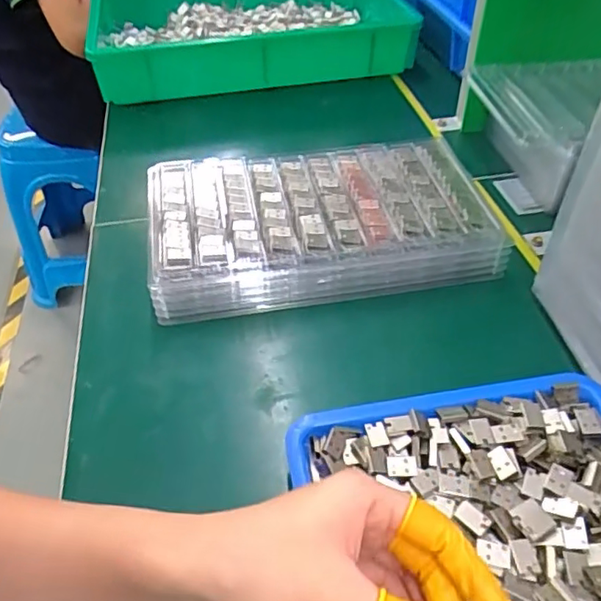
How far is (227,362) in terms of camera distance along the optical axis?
1.407 ft

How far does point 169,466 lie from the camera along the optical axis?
0.381 m

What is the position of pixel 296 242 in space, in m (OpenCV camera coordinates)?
(-0.003, -0.048, 0.459)

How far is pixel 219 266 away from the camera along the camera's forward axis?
1.458 ft

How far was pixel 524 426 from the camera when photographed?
35.2 centimetres

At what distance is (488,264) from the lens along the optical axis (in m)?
0.474

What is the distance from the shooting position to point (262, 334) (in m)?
0.455

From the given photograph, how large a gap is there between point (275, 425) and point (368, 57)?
595mm

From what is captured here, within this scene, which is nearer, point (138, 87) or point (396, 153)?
point (396, 153)

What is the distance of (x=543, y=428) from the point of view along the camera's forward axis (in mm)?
350

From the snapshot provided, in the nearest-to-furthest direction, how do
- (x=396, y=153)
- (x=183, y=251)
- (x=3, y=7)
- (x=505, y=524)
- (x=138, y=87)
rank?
1. (x=505, y=524)
2. (x=183, y=251)
3. (x=396, y=153)
4. (x=138, y=87)
5. (x=3, y=7)

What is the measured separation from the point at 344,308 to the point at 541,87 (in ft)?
1.227

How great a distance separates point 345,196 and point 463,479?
10.48 inches

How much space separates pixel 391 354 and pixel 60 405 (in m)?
1.194

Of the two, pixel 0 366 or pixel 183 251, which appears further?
pixel 0 366

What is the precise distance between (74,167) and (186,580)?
4.102 feet

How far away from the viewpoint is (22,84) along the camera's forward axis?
115.8cm

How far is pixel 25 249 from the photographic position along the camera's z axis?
147.8 centimetres

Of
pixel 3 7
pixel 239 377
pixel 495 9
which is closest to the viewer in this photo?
pixel 239 377

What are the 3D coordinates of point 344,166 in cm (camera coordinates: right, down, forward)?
(4.3, -12.9, 53.7)

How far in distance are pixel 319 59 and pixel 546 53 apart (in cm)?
28.9

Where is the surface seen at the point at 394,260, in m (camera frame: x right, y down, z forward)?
(0.076, -0.032, 0.453)

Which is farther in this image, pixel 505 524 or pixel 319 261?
pixel 319 261
